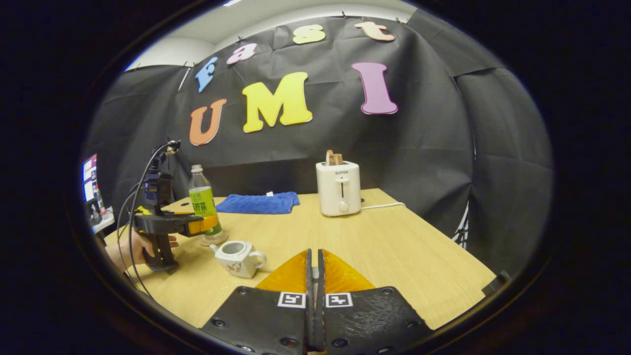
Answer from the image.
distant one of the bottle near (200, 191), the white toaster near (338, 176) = the white toaster
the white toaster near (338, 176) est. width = 12.2 cm
